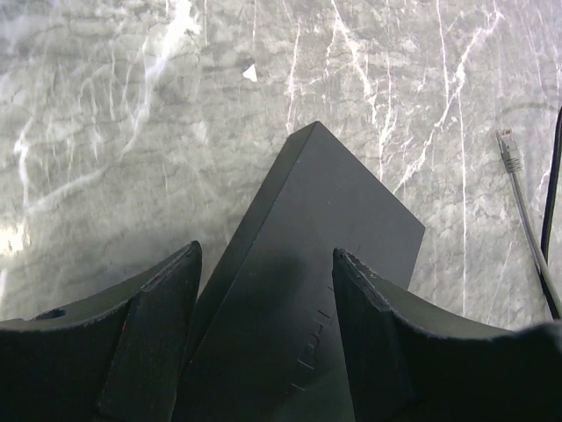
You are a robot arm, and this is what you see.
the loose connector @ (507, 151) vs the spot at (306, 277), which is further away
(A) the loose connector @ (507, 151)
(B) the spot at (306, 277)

(A) the loose connector @ (507, 151)

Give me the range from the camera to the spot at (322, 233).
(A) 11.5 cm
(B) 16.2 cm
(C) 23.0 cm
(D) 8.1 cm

(B) 16.2 cm

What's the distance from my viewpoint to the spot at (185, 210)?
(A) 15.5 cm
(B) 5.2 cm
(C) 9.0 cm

(A) 15.5 cm

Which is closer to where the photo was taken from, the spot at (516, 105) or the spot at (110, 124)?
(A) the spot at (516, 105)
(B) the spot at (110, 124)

(B) the spot at (110, 124)

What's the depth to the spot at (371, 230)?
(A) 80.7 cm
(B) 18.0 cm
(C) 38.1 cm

(B) 18.0 cm

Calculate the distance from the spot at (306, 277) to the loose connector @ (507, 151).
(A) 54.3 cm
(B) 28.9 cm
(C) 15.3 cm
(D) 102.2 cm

(B) 28.9 cm

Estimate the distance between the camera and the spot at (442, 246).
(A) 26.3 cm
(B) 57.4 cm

(A) 26.3 cm

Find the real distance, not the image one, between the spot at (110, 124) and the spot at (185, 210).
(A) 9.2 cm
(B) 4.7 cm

(B) 4.7 cm

